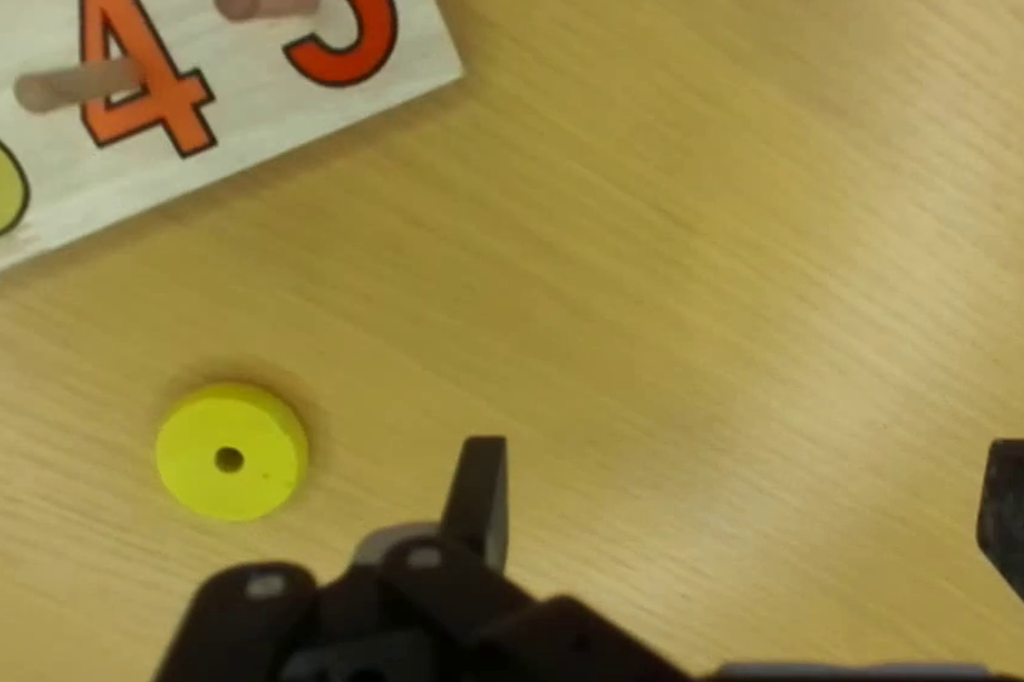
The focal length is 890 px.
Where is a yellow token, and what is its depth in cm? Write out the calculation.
Position in the image: (229, 440)
Edges: (172, 413), (293, 491)
Apparent size = √((293 - 172)² + (491 - 413)²) = 144 px
True size ≈ 3.5 cm
Distance from the camera = focal length × true size / apparent size = 890 × 3.5 / 144 = 21.6 cm
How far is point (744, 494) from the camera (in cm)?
25.1
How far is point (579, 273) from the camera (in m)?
0.225
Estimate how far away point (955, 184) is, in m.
0.224
